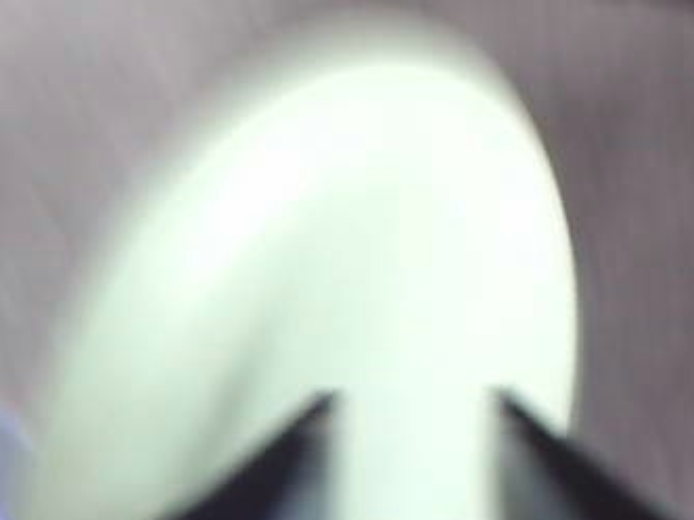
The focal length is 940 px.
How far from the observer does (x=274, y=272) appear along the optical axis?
0.30 metres

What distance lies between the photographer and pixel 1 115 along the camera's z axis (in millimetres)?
567

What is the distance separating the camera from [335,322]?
29.9cm

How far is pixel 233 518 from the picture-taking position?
94mm

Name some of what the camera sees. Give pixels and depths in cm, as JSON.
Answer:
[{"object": "pale plate", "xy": [337, 276], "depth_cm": 29.9}]

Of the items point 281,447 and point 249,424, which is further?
point 249,424

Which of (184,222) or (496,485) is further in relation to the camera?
(184,222)

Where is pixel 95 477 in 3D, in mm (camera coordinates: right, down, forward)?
(-71, 62, 277)

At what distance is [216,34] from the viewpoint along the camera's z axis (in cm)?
48.7

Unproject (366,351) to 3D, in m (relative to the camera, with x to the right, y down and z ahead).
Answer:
(0.006, 0.029, 0.296)

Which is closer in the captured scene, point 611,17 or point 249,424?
point 249,424

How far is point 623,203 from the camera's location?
357mm

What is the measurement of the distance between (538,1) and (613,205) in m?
0.10

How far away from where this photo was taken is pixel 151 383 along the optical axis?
0.969ft

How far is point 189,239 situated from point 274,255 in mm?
27

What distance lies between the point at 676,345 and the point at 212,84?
0.27 meters

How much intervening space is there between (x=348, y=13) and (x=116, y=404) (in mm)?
233

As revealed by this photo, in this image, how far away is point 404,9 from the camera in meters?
0.43
